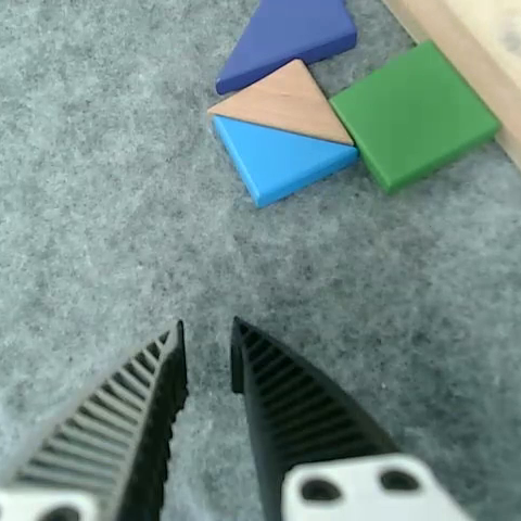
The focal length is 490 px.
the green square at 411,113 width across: 1.4 inches
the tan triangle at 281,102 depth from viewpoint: 6.1 inches
